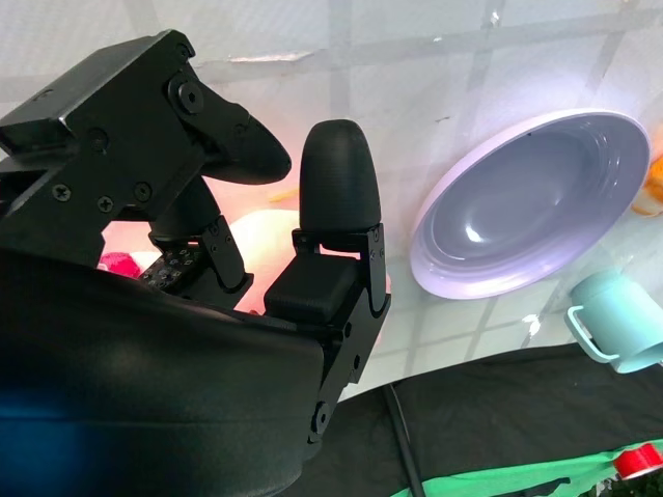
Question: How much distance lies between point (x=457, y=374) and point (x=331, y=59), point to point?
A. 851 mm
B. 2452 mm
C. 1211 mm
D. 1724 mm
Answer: A. 851 mm

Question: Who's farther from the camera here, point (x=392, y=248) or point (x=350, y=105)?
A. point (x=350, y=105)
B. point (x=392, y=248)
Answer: B. point (x=392, y=248)

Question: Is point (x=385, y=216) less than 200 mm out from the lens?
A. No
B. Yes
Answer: A. No

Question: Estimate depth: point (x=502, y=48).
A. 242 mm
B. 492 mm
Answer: A. 242 mm

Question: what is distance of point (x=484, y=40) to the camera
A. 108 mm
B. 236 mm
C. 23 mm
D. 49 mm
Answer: B. 236 mm

